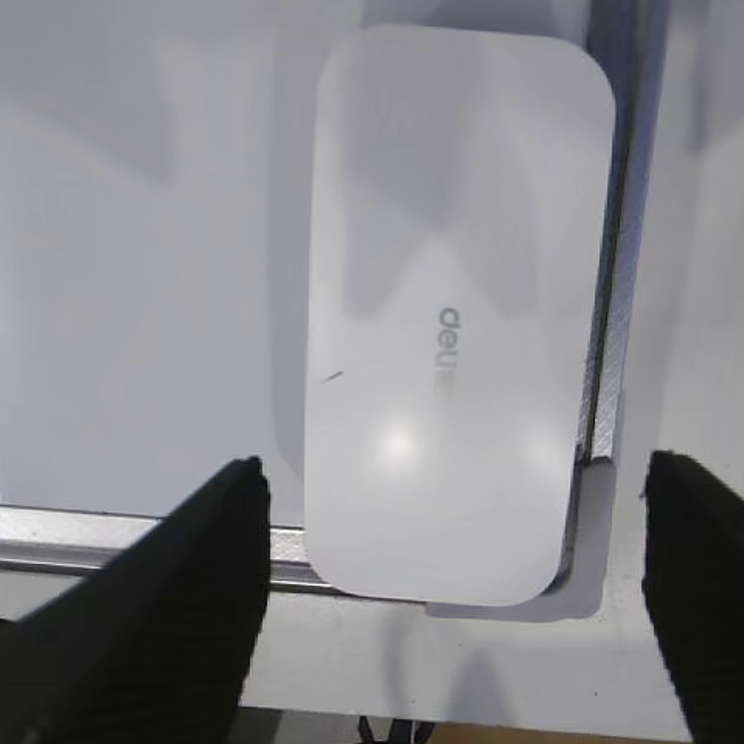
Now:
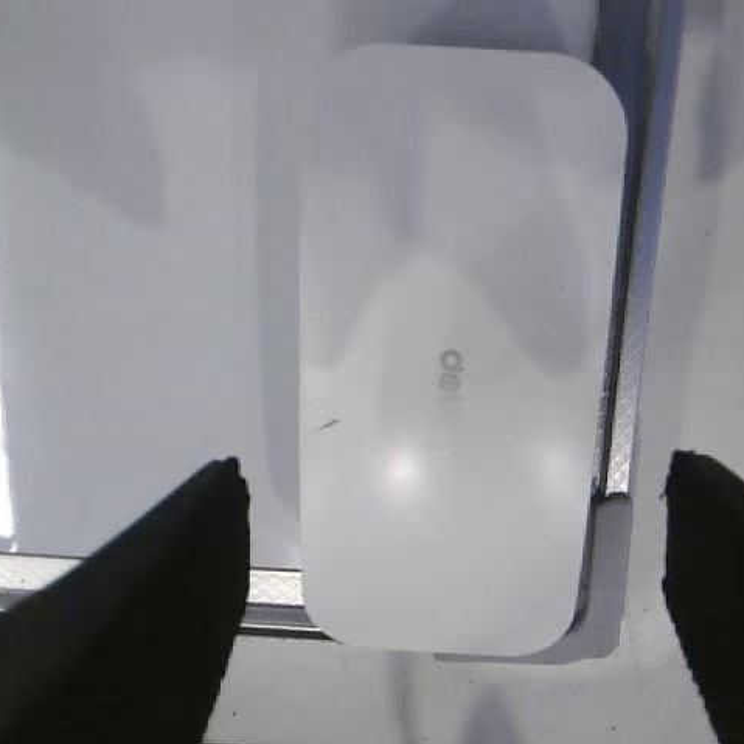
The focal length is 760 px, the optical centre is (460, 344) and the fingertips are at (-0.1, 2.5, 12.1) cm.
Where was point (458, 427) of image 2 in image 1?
[453, 394]
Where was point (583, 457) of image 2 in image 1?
[568, 424]
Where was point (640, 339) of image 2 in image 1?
[625, 311]
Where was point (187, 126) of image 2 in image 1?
[202, 96]
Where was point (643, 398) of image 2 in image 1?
[627, 371]
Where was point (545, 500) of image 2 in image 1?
[531, 468]
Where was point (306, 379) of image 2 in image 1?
[314, 335]
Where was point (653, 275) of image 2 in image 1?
[638, 251]
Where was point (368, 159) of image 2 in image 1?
[376, 129]
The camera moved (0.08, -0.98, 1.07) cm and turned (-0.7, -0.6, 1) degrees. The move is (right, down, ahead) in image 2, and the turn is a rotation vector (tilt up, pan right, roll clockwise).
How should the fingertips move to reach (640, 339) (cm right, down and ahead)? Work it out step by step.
Same point in image 1: (625, 311)
Lens distortion: small
With the camera's turn undone = (625, 311) rotated by (0.7, 0.6, -1) degrees = (633, 299)
Shift in y = 299 - 339 = -40 px
Pixels from centre = 299 - 344 = -45 px
Depth = (focal length * move down - pixels from centre * move ahead) / shift = (760 * (-0.98) - (-45) * 1.07) / (-40) = (-744.8 - (-48.15)) / (-40) = -696.65 / (-40) = 17.4 cm
Right of the camera = (x - centre x) * depth / focal length = (640 - 460) * 17.4 / 760 = 4.1 cm
Down from the camera = (y - centre y) * depth / focal length = (339 - 344) * 17.4 / 760 = -0.1 cm
From the fingertips = (right, down, depth) - fingertips = (4.1, -0.1, 17.4) - (-0.1, 2.5, 12.1) = (4.2, -2.6, 5.3) cm
Between the fingers? no
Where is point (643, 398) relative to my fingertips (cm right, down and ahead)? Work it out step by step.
Same point in image 1: (627, 371)
Lens distortion: small
With the camera's turn undone = (627, 371) rotated by (0.7, 0.6, -1) degrees = (636, 359)
Shift in y = 359 - 398 = -39 px
Pixels from centre = 359 - 344 = 15 px
Depth = (focal length * move down - pixels from centre * move ahead) / shift = (760 * (-0.98) - 15 * 1.07) / (-39) = (-744.8 - 16.05) / (-39) = -760.85 / (-39) = 19.5 cm
Right of the camera = (x - centre x) * depth / focal length = (643 - 460) * 19.5 / 760 = 4.7 cm
Down from the camera = (y - centre y) * depth / focal length = (398 - 344) * 19.5 / 760 = 1.4 cm
From the fingertips = (right, down, depth) - fingertips = (4.7, 1.4, 19.5) - (-0.1, 2.5, 12.1) = (4.8, -1.1, 7.4) cm
Between the fingers? no
